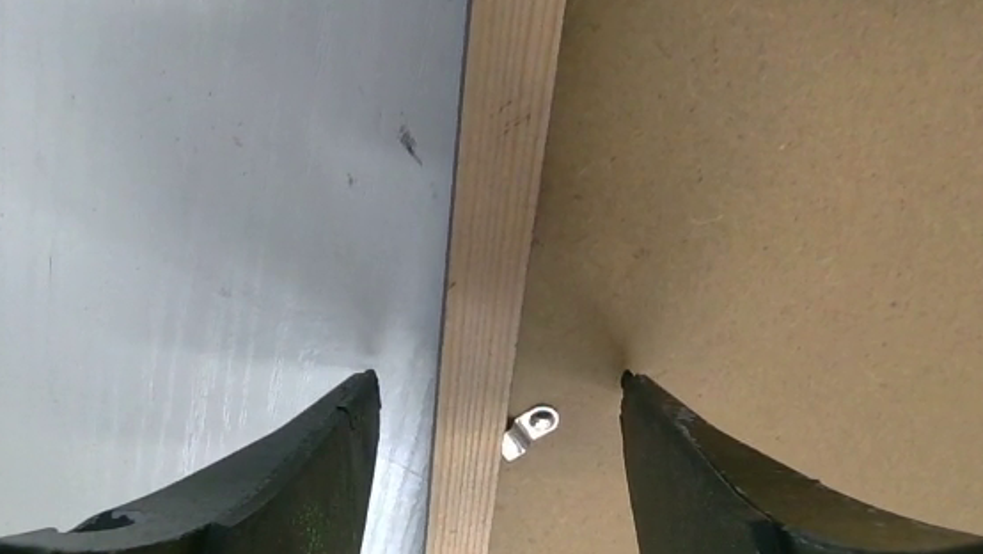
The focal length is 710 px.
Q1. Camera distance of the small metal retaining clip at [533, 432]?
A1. 6.1 inches

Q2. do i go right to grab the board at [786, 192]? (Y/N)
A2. Y

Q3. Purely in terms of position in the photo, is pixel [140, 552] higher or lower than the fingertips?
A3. lower

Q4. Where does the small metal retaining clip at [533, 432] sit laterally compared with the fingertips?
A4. 0.4 inches to the right

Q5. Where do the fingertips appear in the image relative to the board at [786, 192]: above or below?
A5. below

